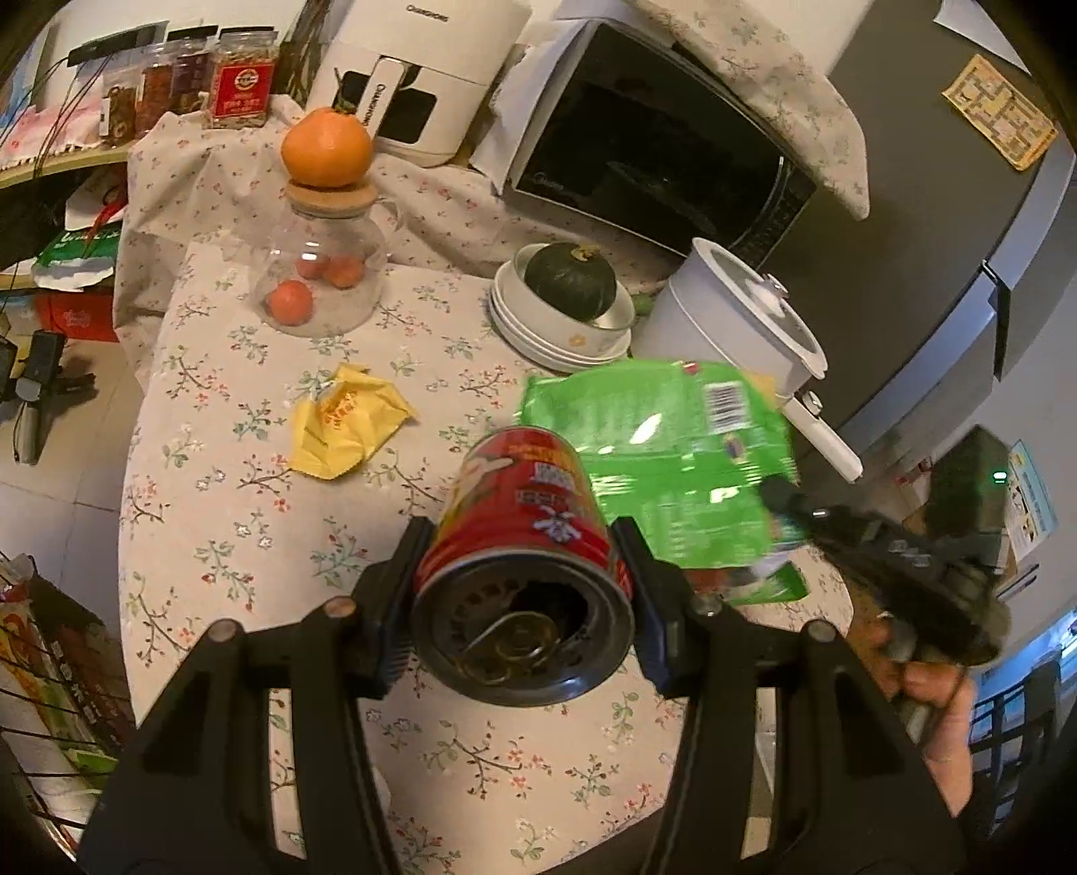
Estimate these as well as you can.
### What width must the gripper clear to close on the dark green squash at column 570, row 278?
about 3.8 inches

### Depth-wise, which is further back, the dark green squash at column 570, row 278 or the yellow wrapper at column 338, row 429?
the dark green squash

